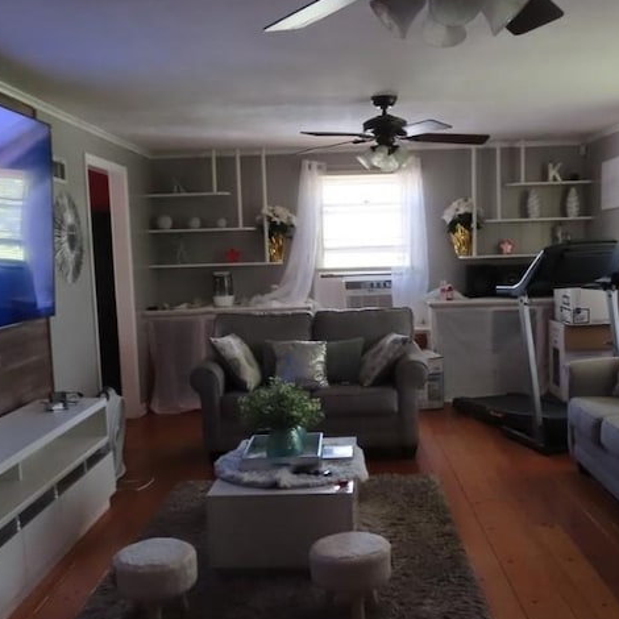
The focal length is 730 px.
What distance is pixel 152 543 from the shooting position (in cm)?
280

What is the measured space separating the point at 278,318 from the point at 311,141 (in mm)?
1847

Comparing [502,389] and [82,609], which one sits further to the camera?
[502,389]

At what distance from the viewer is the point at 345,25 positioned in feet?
10.1

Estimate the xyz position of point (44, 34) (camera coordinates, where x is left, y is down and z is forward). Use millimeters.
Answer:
(1100, -1138, 3127)

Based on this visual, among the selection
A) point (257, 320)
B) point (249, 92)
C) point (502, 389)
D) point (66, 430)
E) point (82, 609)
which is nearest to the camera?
point (82, 609)

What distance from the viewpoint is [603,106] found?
5.11 metres

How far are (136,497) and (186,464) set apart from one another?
2.11 feet

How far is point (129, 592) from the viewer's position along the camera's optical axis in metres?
2.62

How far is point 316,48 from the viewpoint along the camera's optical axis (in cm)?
341

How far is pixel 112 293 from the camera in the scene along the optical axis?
20.6 feet

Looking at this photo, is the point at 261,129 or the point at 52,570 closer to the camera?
the point at 52,570

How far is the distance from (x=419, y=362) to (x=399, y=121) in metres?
1.54

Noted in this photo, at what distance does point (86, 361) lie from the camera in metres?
5.05

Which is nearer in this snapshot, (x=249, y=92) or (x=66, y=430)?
(x=66, y=430)

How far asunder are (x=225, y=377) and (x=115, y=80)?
1.97 metres

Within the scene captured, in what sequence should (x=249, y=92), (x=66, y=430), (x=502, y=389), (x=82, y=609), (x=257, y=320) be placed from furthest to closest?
(x=502, y=389) → (x=257, y=320) → (x=249, y=92) → (x=66, y=430) → (x=82, y=609)

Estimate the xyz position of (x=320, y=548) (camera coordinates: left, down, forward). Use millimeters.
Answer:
(-41, 886, 2659)

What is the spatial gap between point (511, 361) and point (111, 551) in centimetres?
400

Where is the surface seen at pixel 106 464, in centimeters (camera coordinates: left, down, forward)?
(112, 85, 401)

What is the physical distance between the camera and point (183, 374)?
6.40 m

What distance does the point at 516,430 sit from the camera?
527 cm

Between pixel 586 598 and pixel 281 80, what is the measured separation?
2989mm
